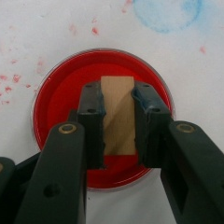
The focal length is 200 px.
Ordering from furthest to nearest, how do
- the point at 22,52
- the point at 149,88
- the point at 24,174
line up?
the point at 22,52 > the point at 149,88 > the point at 24,174

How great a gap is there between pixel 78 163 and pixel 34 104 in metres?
0.068

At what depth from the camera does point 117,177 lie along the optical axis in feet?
0.352

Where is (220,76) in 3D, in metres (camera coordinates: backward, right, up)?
(-0.131, 0.069, 0.023)

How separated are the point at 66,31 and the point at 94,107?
0.074 m

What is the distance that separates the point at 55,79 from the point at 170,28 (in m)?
0.082

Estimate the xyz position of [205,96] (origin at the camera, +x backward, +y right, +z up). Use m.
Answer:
(-0.129, 0.059, 0.010)

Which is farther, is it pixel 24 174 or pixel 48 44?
pixel 48 44

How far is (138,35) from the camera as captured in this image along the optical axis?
13.2cm

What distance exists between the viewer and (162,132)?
3.28 inches

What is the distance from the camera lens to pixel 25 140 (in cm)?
12.2

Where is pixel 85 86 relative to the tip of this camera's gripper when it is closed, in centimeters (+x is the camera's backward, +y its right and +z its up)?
(-0.4, -1.6, 1.0)

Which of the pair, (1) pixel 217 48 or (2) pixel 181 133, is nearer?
(2) pixel 181 133

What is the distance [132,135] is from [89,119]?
2.9 centimetres

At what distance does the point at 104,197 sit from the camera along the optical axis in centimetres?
11.9

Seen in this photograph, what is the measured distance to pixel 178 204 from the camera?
2.79 inches

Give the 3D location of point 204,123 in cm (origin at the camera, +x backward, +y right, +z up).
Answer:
(-12.7, 5.7, -0.7)

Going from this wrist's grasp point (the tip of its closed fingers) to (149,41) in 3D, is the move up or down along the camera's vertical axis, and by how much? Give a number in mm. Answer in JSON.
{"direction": "up", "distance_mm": 41}

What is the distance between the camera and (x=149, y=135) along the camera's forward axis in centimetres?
8.3

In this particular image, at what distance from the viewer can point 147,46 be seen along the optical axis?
0.132 meters

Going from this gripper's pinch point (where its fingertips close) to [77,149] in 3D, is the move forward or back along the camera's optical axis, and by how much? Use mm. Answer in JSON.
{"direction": "back", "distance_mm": 41}

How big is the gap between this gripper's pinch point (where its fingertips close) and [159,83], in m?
0.028

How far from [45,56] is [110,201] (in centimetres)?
9.9

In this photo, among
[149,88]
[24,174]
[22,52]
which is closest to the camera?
[24,174]

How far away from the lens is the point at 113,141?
100mm

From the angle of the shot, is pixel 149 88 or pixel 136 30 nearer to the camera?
pixel 149 88

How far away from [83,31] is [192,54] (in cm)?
7.2
